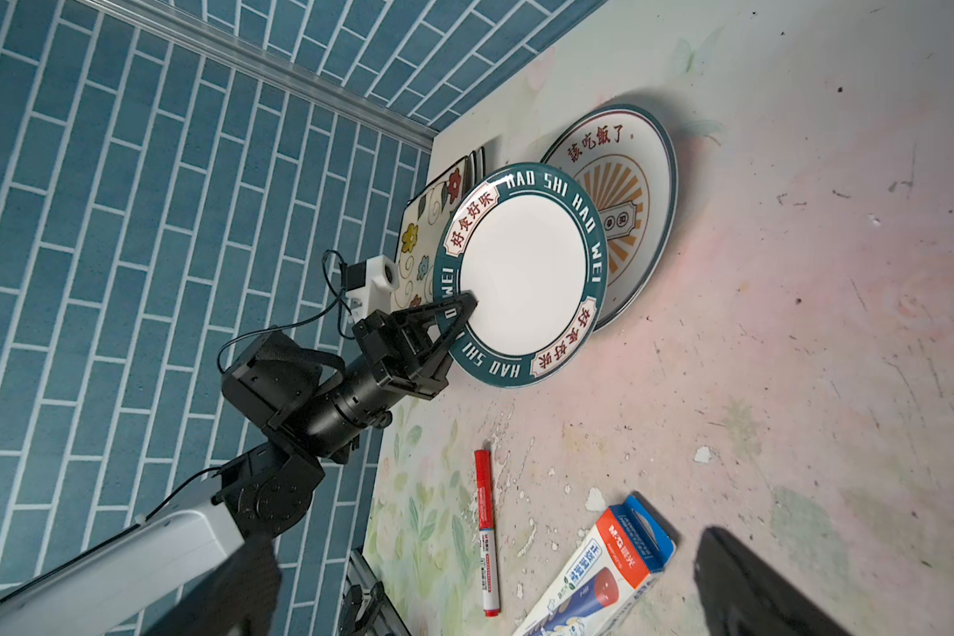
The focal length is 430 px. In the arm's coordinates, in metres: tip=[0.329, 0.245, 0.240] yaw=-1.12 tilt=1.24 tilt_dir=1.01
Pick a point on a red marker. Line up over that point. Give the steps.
Red marker: at (489, 564)
Where the gripper would land: (874, 541)
Gap right in the image ≈ -0.317 m
Gap up in the image ≈ -0.019 m
Image right, in the arm's axes = (cos(yaw), sin(yaw)) = (cos(-1.12), sin(-1.12)) = (0.436, -0.900)
Image up, in the arm's axes = (-sin(yaw), cos(yaw)) = (0.900, 0.436)
Move = gap right * image right + gap up * image up = -0.317 * (0.436, -0.900) + (-0.019) * (0.900, 0.436) = (-0.155, 0.277) m
New position = tip + move = (0.329, 0.245) + (-0.155, 0.277) = (0.174, 0.522) m
Length of the move = sqrt((-0.155)^2 + 0.277^2) = 0.317 m
Lined up before the move (within 0.02 m)? 0.317 >= 0.02, so no
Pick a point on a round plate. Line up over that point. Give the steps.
Round plate: at (523, 245)
Where the gripper would land: (874, 541)
Gap right in the image ≈ -0.149 m
Gap up in the image ≈ 0.215 m
Image right, in the arm's axes = (cos(yaw), sin(yaw)) = (cos(-1.12), sin(-1.12)) = (0.436, -0.900)
Image up, in the arm's axes = (-sin(yaw), cos(yaw)) = (0.900, 0.436)
Move = gap right * image right + gap up * image up = -0.149 * (0.436, -0.900) + 0.215 * (0.900, 0.436) = (0.129, 0.228) m
New position = tip + move = (0.329, 0.245) + (0.129, 0.228) = (0.458, 0.473) m
Length of the move = sqrt(0.129^2 + 0.228^2) = 0.262 m
Lined up before the move (within 0.02 m)? 0.262 >= 0.02, so no
